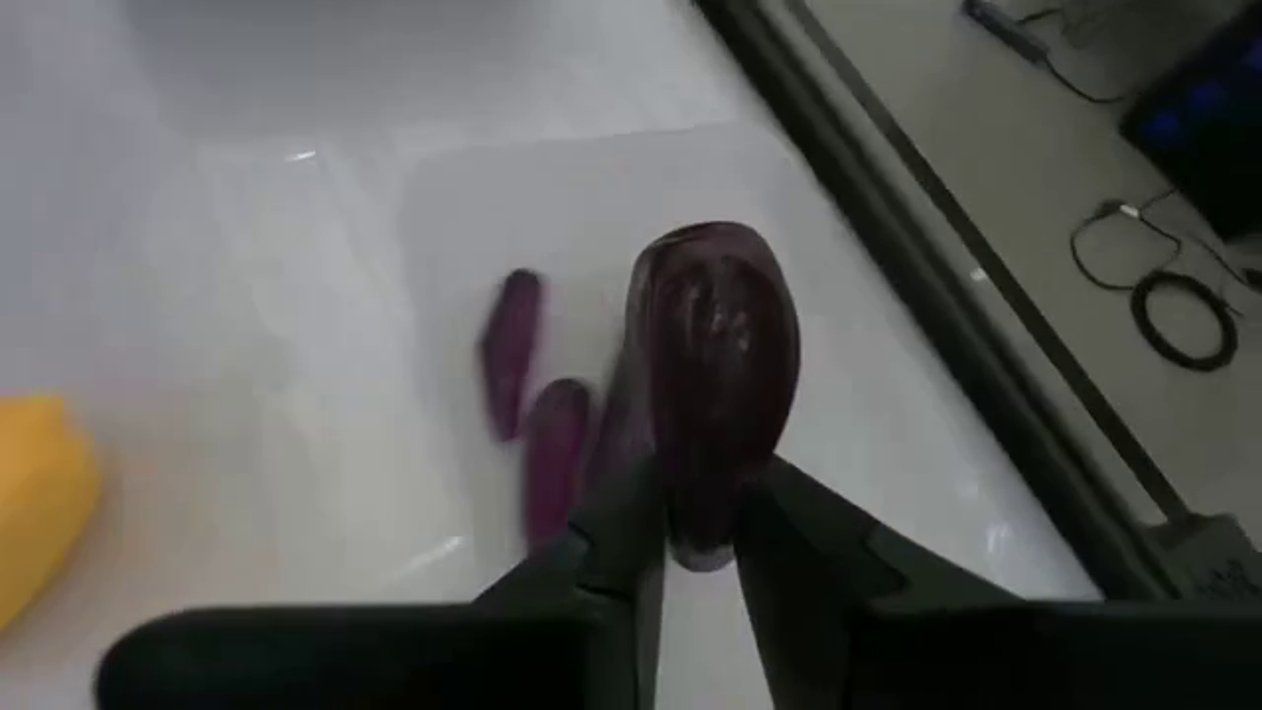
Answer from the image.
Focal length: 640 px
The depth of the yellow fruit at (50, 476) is 16 cm.
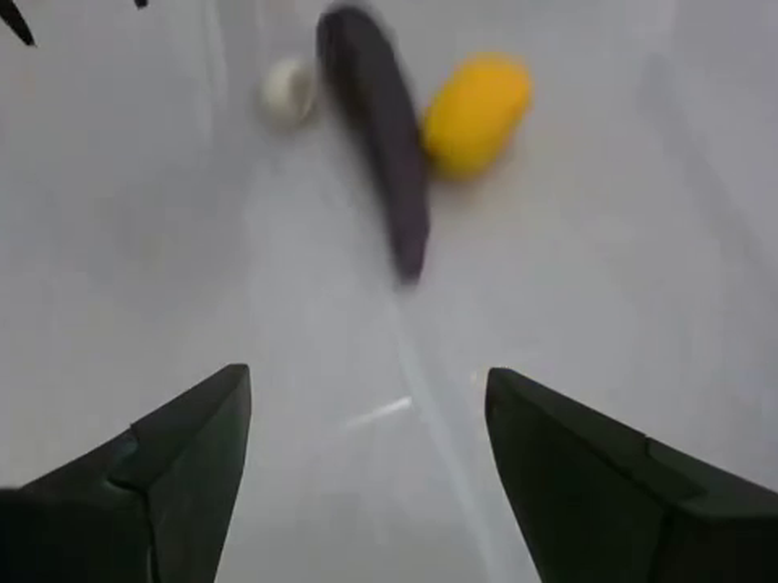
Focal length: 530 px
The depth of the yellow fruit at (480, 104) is 25 cm.
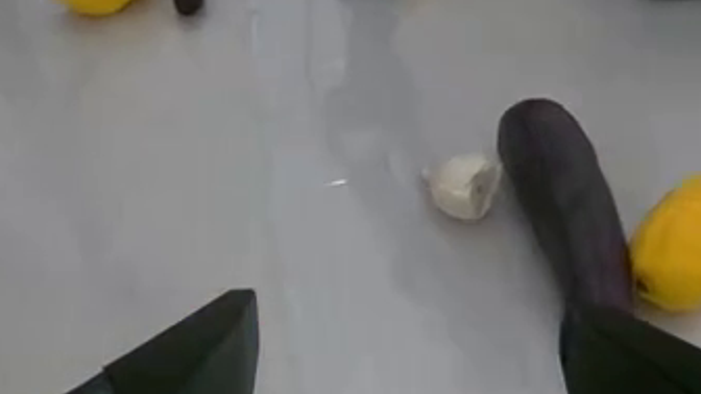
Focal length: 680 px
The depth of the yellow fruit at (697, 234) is 28 cm.
